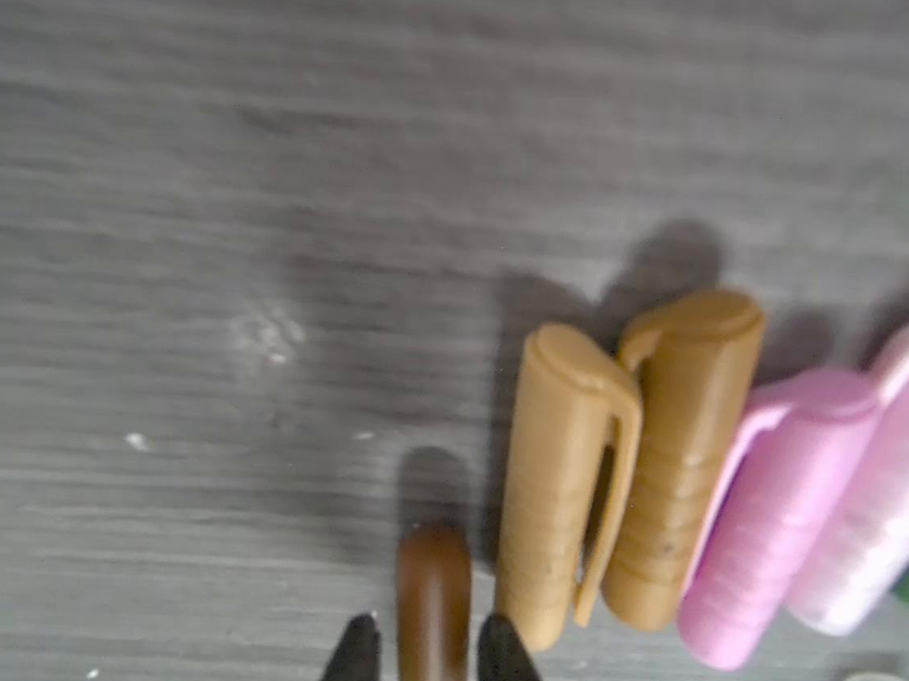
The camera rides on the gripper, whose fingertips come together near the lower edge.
up or down in the picture so the gripper points at the brown pen cap at column 579, row 396
=> Up
how much do we shift the wrist sideways to center the fingers on the brown pen cap at column 579, row 396
Roughly is fine.
=> Right 2 centimetres
